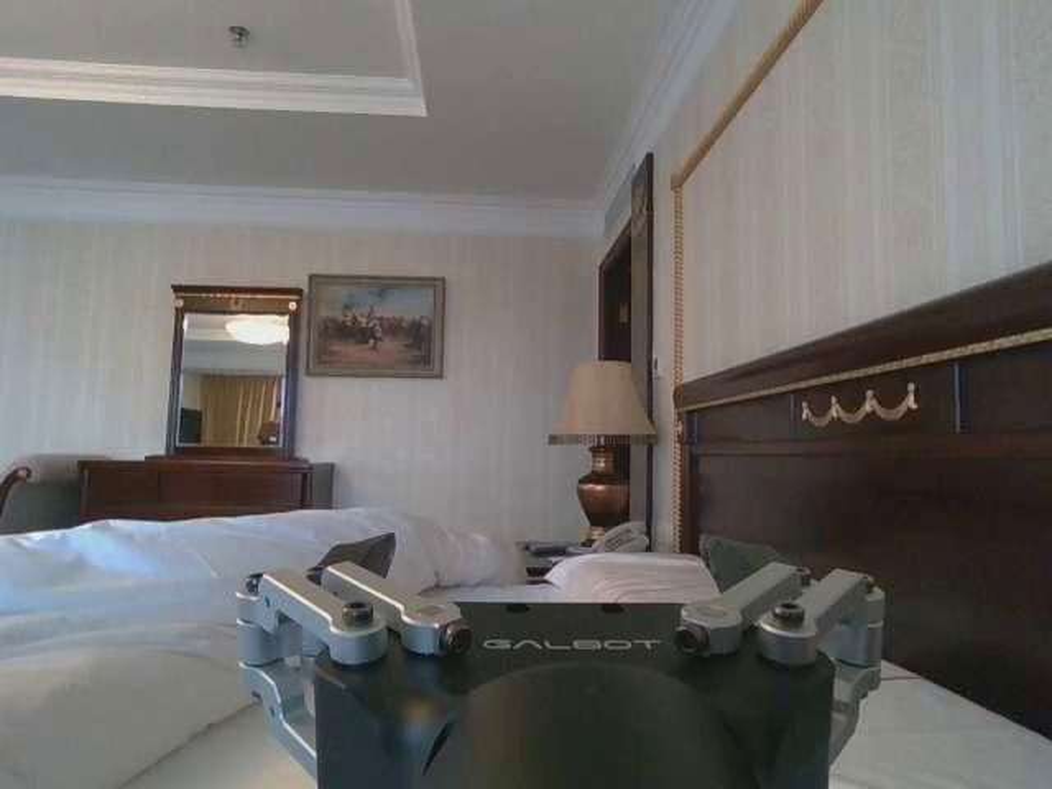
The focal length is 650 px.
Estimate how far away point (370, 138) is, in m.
3.010
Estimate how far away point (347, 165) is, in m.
3.281
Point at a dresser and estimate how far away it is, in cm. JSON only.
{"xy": [155, 489], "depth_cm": 305.3}
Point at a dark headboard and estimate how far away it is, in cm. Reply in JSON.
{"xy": [929, 500], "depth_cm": 89.5}
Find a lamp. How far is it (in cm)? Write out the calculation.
Location: (604, 415)
Endpoints: (576, 369), (627, 502)
Span in pixels = √((627 - 576)² + (502 - 369)²) = 142 px
Actual span ≈ 53.3 cm
Distance from the camera = focal length · actual span / span in pixels = 650 · 53.3 / 142 = 244.0 cm
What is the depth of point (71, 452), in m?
3.444
